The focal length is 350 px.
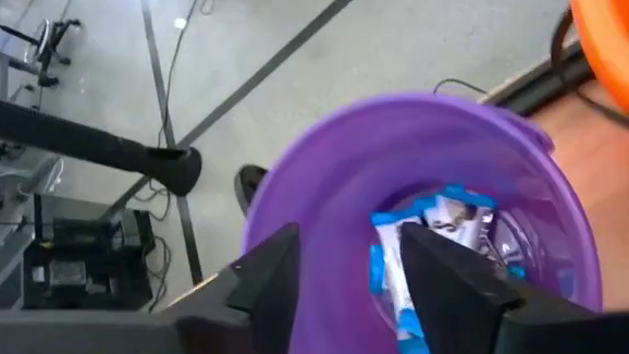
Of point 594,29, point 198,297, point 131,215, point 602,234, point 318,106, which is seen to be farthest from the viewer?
point 131,215

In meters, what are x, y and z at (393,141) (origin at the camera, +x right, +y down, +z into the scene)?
(0.041, -0.018, 0.182)

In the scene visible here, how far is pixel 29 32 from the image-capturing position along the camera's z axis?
345.3 cm

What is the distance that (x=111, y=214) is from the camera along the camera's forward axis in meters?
1.775

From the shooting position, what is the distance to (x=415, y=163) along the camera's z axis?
0.196m

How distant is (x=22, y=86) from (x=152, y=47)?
5.397 feet

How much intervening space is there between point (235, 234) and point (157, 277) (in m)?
0.549

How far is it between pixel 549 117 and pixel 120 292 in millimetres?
1834

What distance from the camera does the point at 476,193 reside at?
0.199 metres

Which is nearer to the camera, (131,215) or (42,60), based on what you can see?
(131,215)

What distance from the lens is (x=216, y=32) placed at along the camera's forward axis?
1.953m

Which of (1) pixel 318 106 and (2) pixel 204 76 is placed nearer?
(1) pixel 318 106

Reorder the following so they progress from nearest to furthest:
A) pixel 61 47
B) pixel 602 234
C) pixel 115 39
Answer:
pixel 602 234 < pixel 115 39 < pixel 61 47

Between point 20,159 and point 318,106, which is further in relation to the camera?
point 20,159

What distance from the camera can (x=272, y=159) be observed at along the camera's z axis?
1491 mm

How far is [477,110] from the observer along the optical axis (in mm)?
137

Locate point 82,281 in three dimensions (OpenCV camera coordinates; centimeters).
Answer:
(-100.8, 45.4, 151.9)

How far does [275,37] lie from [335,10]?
12.79 inches

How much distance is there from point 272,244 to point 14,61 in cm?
391.5

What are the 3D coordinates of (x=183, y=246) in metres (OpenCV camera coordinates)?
(-0.622, 0.332, 1.673)

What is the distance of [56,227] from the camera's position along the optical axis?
152.0 cm

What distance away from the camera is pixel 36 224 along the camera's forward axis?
146.1 centimetres

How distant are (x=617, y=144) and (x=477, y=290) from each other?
0.195 meters
